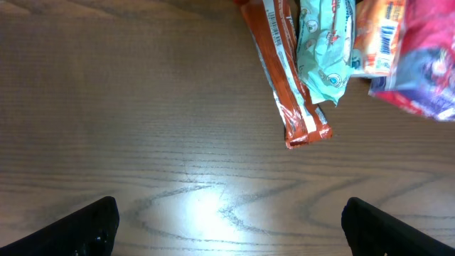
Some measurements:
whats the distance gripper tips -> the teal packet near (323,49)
Estimated at 18.0 cm.
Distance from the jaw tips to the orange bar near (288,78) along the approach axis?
I'd say 15.6 cm.
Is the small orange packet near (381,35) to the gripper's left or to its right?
Easy: right.
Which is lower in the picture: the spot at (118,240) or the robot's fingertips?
In the picture, the spot at (118,240) appears lower than the robot's fingertips.
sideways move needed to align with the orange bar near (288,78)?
Best guess: 6.0 cm to the right.
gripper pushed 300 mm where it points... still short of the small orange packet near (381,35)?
Nope
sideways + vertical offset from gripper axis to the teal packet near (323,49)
It's 8.7 cm to the right and 4.4 cm up in the gripper's frame.
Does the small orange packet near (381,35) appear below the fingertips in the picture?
Nope.
